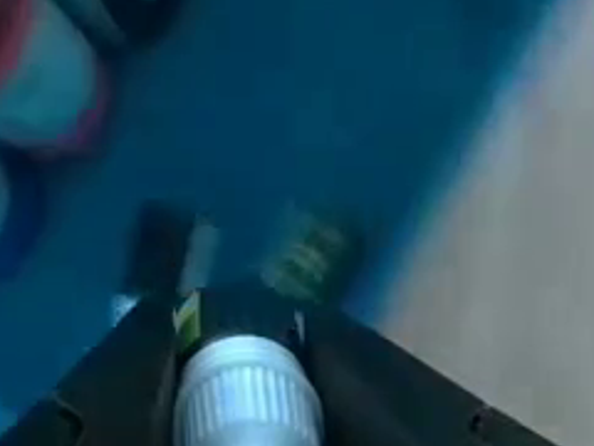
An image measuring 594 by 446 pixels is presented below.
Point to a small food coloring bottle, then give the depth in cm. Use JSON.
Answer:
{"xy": [248, 432], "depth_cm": 8.0}

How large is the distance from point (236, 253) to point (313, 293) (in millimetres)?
24

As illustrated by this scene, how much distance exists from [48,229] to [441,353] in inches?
4.23

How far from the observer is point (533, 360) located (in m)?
0.205

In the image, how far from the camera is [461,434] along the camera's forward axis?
0.074 m

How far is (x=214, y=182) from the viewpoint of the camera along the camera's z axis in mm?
213

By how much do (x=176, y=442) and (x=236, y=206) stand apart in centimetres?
13.2

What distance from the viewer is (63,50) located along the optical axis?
0.567ft

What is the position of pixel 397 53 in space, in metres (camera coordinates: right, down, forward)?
(0.025, -0.044, 0.215)

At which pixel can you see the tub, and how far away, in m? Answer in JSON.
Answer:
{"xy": [424, 48], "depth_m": 0.214}

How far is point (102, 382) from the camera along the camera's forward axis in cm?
7.8

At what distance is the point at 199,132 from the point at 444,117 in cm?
6.4

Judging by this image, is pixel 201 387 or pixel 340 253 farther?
pixel 340 253

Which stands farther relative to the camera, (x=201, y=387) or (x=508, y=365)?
(x=508, y=365)

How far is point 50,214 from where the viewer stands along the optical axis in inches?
8.36

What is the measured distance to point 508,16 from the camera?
8.40 inches

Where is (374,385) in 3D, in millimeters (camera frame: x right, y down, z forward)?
(8, 17, 84)

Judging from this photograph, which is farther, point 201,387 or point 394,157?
point 394,157

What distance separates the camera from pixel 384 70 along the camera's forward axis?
21.4 centimetres
